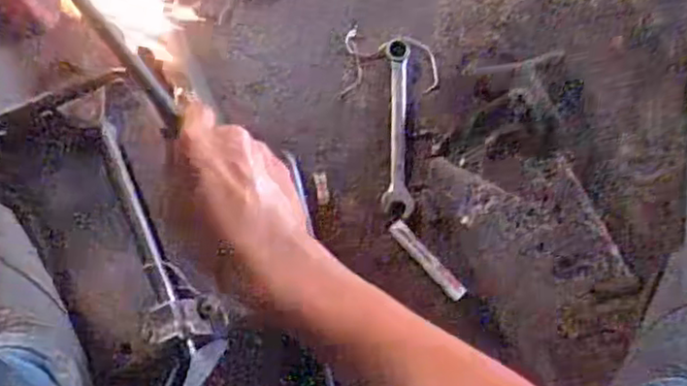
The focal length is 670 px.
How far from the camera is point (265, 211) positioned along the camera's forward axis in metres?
0.386

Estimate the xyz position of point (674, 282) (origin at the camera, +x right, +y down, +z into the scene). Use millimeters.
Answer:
(312, 85, 634)

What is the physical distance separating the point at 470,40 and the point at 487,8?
0.047 m

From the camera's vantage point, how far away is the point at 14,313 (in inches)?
22.36

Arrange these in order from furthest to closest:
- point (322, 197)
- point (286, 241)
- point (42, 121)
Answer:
1. point (322, 197)
2. point (42, 121)
3. point (286, 241)

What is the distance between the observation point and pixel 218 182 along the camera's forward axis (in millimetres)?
385

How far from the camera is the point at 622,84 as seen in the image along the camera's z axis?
2.443ft

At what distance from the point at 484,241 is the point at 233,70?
1.082 ft

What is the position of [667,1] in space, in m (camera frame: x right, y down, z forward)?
(0.341, -0.202, 0.710)

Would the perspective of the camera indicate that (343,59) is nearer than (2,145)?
No

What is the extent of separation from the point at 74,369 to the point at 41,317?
58 mm

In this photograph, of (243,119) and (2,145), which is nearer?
(2,145)

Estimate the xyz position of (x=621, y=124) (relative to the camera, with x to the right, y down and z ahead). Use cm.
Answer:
(31.0, -7.6, 75.1)

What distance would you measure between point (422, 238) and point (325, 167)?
0.127 metres

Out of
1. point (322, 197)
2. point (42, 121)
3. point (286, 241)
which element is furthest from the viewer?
point (322, 197)

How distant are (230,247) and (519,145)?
1.241ft

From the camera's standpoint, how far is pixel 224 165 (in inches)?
15.28

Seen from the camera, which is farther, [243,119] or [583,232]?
[243,119]

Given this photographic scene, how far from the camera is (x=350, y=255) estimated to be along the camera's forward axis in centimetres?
70.3

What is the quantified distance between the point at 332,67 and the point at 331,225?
0.583 feet

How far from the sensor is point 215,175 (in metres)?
0.385

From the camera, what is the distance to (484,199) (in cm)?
66.1

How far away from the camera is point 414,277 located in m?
0.686
